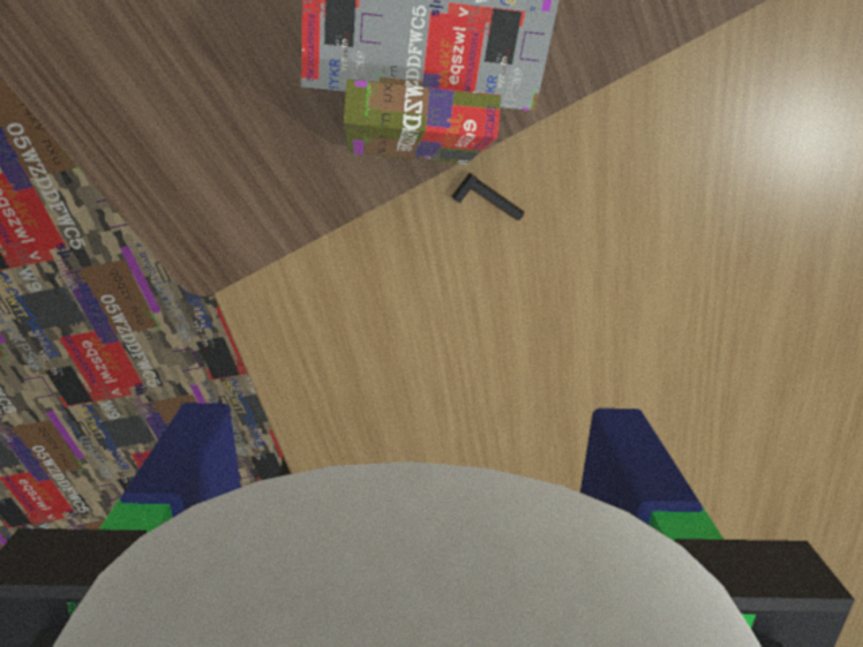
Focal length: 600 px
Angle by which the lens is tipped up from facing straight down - 33 degrees
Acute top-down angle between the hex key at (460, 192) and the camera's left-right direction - 36 degrees
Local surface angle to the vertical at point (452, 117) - 64 degrees
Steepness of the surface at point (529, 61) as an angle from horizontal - 0 degrees
